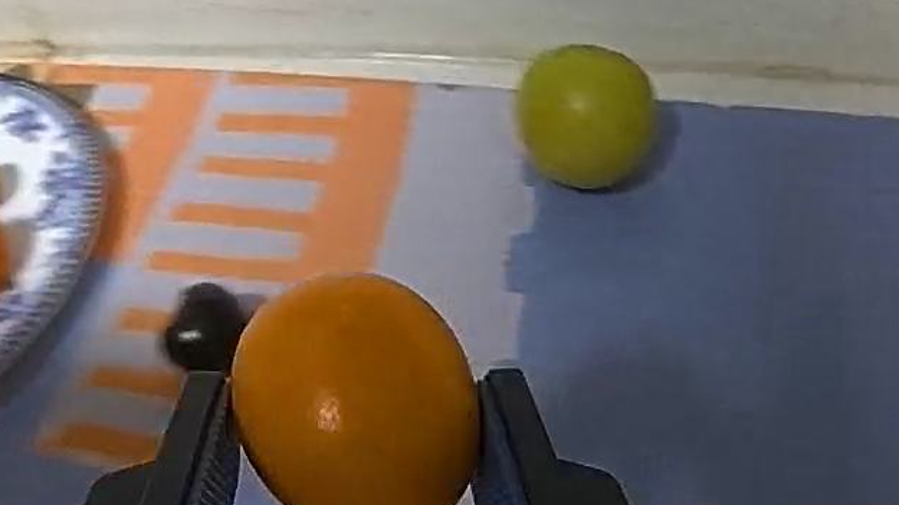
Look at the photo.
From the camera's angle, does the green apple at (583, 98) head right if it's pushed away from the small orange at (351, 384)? yes
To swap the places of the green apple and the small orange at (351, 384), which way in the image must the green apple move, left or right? left
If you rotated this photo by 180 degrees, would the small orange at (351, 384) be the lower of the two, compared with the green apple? no
